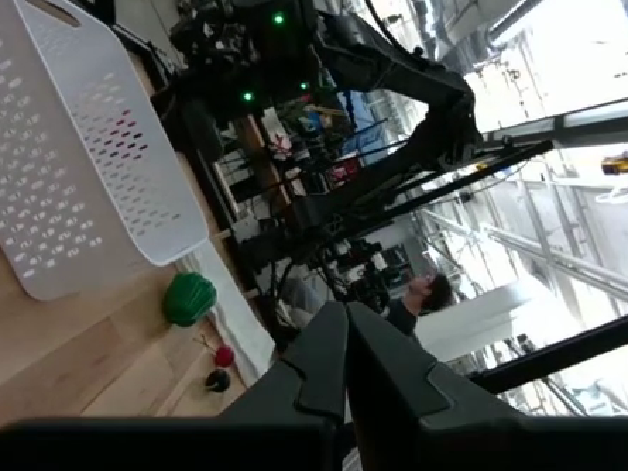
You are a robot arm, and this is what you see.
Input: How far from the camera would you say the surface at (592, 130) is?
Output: 8.5 feet
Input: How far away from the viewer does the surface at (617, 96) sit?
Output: 9.2 feet
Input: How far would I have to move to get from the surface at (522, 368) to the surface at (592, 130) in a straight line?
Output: 7.9 feet
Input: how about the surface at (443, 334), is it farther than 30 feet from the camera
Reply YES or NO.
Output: NO
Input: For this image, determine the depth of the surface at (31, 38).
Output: 0.8 feet
